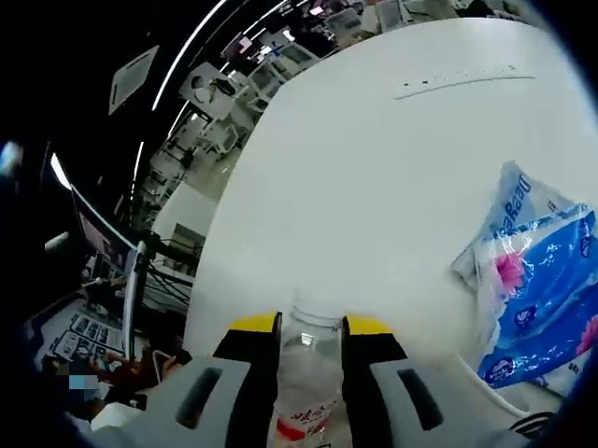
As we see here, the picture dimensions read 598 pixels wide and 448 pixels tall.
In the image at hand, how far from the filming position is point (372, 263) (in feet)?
0.538

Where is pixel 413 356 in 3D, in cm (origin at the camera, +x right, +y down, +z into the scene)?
(7.7, 9.4, 10.6)

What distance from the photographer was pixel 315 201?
0.806 feet

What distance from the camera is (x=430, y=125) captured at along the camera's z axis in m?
0.178

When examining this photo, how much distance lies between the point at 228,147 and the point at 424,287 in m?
3.325

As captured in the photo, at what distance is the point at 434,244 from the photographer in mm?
135

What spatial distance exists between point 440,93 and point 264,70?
3.023m

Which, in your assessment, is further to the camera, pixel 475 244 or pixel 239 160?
pixel 239 160

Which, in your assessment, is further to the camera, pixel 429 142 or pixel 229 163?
pixel 229 163

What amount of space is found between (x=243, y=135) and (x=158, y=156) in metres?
2.655

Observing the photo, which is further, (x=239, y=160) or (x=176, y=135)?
(x=176, y=135)

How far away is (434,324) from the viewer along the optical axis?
0.356 feet

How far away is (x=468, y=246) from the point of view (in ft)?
0.360

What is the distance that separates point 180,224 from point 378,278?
1.806m

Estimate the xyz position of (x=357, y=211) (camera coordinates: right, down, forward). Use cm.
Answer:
(5.1, -1.7, 19.8)

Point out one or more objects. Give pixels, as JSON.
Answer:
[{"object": "blue tissue pack", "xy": [542, 299]}]

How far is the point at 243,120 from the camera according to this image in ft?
9.166

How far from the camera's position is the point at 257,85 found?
2.209 metres
